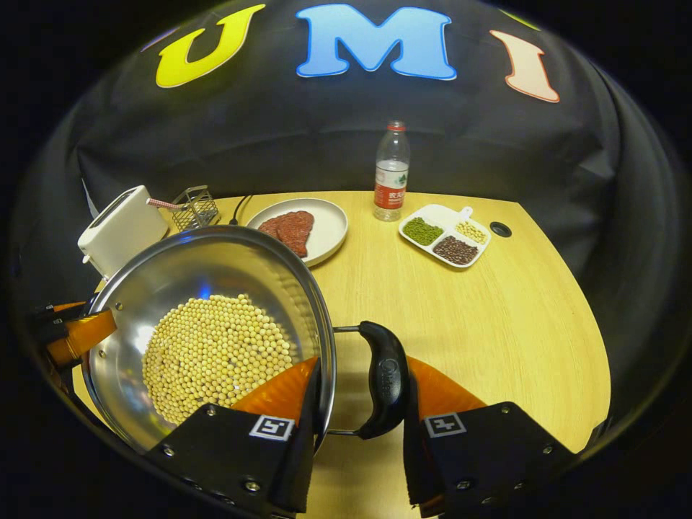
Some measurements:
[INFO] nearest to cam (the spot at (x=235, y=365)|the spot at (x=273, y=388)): The spot at (x=273, y=388).
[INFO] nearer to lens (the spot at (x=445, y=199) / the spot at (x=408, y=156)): The spot at (x=408, y=156).
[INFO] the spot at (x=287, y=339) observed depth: 17.3 cm.
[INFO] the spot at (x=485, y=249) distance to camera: 38.7 cm.
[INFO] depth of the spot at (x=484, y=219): 46.0 cm.
